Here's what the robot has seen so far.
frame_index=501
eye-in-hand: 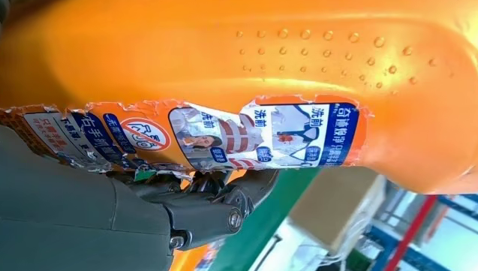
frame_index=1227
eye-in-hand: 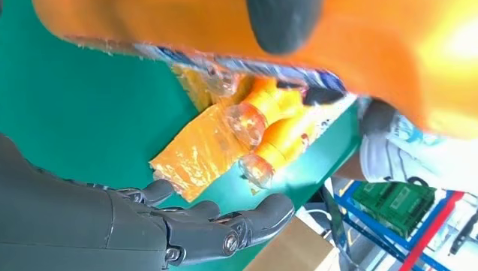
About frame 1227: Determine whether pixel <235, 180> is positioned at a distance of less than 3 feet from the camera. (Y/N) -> Y
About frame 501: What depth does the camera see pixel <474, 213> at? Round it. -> 8 feet
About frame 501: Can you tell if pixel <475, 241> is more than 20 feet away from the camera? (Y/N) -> N
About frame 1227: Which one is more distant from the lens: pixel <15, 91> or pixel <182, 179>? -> Pixel <182, 179>
